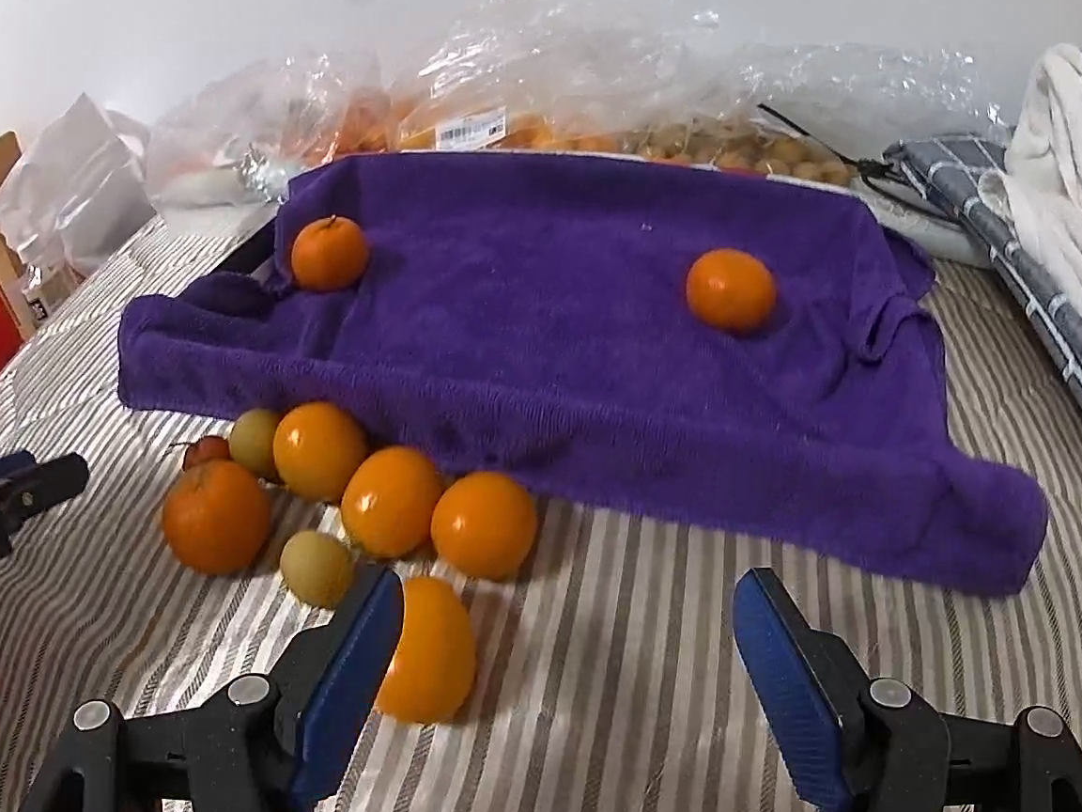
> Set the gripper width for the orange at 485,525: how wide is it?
roughly 3.0 centimeters
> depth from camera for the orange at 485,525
The camera is 16.2 centimeters from the orange at 485,525.
